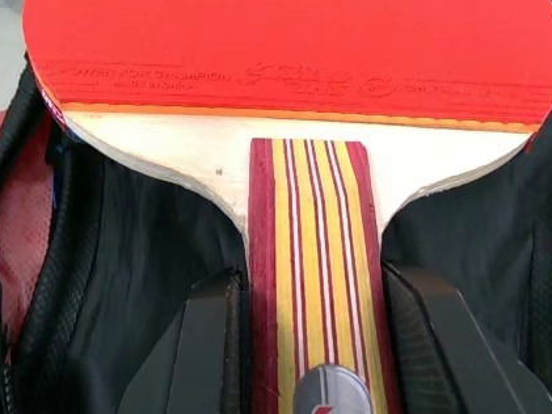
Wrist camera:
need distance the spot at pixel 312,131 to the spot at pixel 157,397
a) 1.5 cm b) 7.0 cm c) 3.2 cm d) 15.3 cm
b) 7.0 cm

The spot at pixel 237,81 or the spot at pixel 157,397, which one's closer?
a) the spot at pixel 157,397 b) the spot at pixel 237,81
a) the spot at pixel 157,397

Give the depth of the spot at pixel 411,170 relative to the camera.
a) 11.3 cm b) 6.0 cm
a) 11.3 cm

